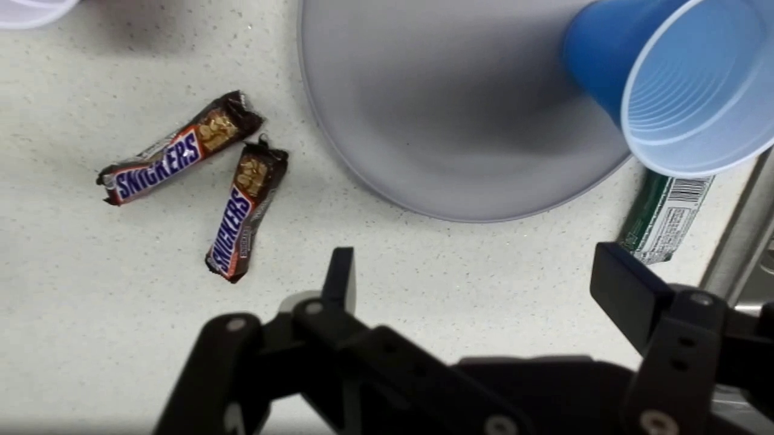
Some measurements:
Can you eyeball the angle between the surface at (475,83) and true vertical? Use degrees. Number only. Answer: 89
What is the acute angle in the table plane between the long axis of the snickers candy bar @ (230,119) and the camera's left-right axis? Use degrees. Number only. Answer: 27
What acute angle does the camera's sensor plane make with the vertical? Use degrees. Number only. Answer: 60
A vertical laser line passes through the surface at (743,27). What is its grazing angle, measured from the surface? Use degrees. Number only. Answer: 21
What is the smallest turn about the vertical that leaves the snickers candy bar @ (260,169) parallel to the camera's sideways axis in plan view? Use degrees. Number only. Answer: 64
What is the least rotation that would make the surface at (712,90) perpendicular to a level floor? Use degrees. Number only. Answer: 20
